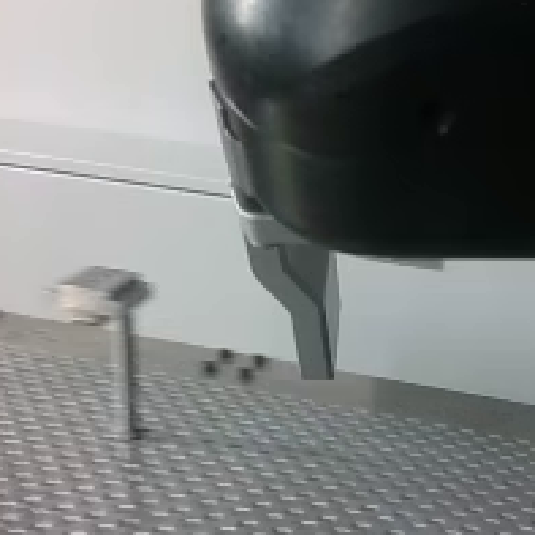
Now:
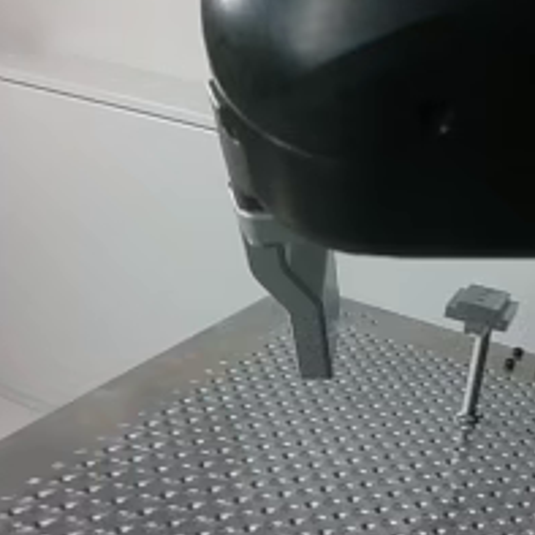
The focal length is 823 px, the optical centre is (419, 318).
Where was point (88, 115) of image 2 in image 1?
out of view
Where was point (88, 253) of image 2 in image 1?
out of view
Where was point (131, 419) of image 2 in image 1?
out of view
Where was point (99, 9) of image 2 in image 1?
out of view
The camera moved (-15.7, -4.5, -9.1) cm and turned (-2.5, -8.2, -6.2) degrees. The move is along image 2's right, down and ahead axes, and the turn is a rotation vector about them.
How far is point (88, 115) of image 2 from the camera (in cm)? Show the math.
Same point in image 1: out of view, so can't triangulate
Estimated depth ≈ 146.9 cm
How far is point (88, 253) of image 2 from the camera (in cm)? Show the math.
Same point in image 1: out of view, so can't triangulate
Estimated depth ≈ 157.2 cm
